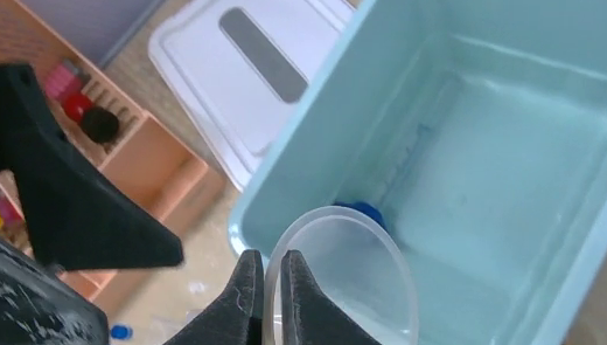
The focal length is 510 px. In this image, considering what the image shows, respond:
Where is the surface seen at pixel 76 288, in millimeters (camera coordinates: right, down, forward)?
(-231, 117, 496)

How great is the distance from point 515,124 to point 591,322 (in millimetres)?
176

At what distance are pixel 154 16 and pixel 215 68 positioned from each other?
159 mm

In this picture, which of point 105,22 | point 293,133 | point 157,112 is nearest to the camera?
point 293,133

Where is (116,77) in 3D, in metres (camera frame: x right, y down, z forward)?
(-0.244, -0.122, 0.656)

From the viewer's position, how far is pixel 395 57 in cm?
44.2

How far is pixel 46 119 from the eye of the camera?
230 mm

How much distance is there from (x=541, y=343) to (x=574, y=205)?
0.632 feet

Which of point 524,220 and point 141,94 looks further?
point 141,94

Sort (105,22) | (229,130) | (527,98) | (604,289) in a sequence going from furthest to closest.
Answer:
(105,22), (229,130), (527,98), (604,289)

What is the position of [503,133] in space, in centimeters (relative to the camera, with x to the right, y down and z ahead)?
(17.8, -3.4, 46.3)

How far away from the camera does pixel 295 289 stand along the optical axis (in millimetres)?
107

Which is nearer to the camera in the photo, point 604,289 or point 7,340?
point 7,340

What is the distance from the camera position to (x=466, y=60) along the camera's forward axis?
1.598ft

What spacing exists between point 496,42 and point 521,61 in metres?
0.027

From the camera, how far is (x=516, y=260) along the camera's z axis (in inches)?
16.37

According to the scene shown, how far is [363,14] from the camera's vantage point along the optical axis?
15.13 inches

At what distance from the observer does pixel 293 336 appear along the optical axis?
0.270 feet

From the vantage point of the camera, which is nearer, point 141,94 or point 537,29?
point 537,29

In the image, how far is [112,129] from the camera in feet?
1.968

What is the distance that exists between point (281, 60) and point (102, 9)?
11.48 inches

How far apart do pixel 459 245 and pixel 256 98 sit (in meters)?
0.259

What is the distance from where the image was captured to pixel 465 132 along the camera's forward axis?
47.5cm
